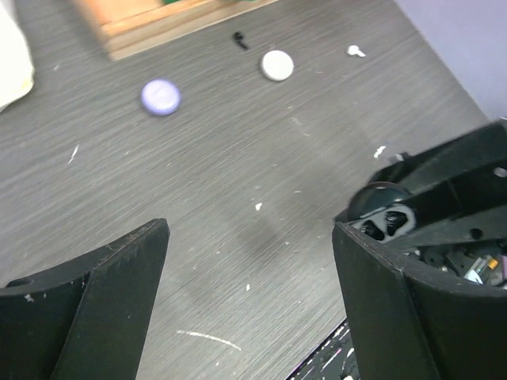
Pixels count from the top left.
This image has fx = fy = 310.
In the pointing direction, the distance still to close between the jaws and the purple disc near 161,98 is 0.269 m.
For the fingertips to be even with the white disc near 277,65, the arm must advance 0.376 m.
The left-right offset of the purple disc near 161,98 with respect to the end effector is 0.120 m to the left.
Compared with the fingertips, the white disc near 277,65 sits off to the side by 0.038 m to the right.
